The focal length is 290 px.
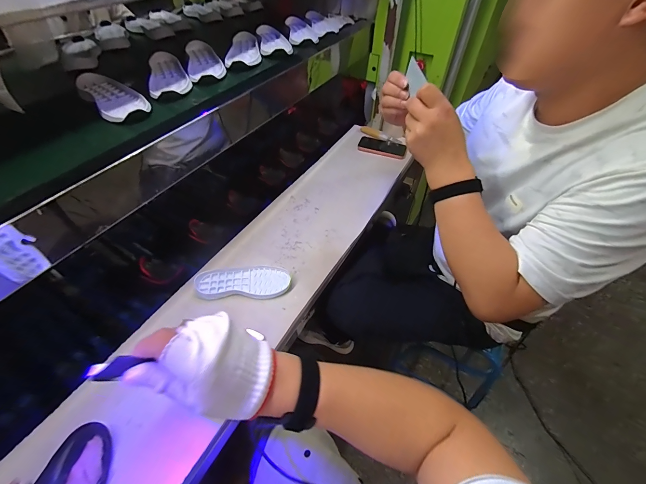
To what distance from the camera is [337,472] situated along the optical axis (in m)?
0.538

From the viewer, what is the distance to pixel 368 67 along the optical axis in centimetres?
101.3

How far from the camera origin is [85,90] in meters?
0.595

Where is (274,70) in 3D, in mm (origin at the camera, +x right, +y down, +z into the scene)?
(-109, -388, 655)

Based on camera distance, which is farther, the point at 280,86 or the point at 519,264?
the point at 280,86

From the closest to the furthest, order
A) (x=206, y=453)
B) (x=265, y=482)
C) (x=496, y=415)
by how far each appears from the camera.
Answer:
1. (x=206, y=453)
2. (x=265, y=482)
3. (x=496, y=415)

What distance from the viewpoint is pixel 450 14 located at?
817mm

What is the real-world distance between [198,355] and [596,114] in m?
0.609

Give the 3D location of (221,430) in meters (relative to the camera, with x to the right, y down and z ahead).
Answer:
(-0.171, 0.318, 0.489)

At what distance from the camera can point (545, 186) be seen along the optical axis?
0.462 metres

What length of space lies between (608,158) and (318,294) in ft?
1.733

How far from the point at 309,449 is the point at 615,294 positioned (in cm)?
183.6

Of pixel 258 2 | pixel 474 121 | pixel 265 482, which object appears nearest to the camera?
pixel 265 482

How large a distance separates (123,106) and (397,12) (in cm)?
74.2

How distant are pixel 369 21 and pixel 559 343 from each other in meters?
1.492

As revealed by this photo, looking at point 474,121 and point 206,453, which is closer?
point 206,453

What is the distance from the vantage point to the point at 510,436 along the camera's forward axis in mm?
1108

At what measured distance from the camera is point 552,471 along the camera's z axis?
1026mm

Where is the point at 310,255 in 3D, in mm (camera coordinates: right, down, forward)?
(-30, 33, 708)

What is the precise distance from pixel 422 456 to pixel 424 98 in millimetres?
451

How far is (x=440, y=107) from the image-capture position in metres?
0.416

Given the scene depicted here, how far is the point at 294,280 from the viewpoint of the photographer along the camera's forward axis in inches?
25.86

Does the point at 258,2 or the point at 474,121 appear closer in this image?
the point at 474,121
